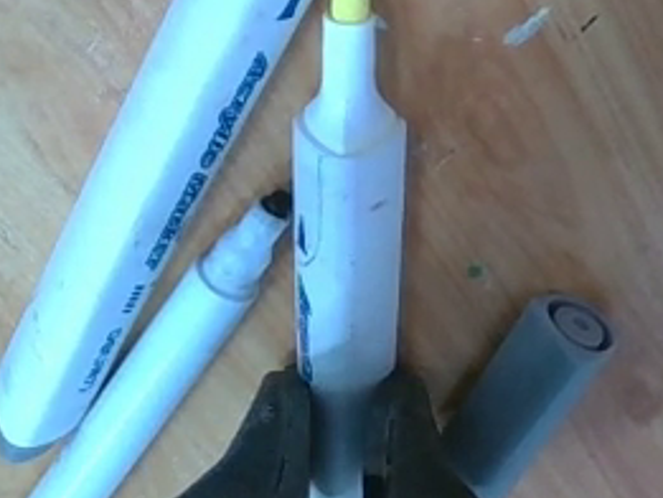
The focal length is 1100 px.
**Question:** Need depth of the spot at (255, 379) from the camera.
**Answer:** Approx. 0.152m.

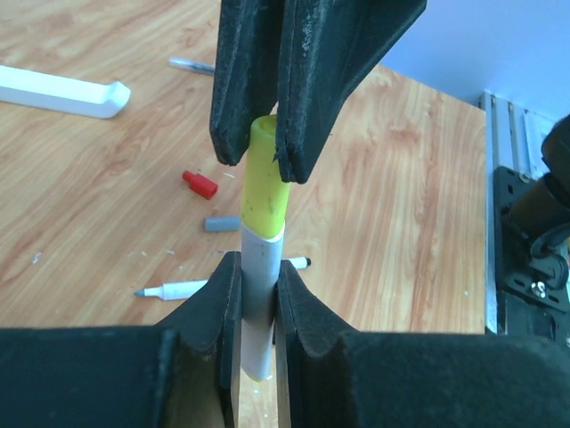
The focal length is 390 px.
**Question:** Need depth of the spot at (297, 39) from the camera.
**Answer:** Approx. 0.072m.

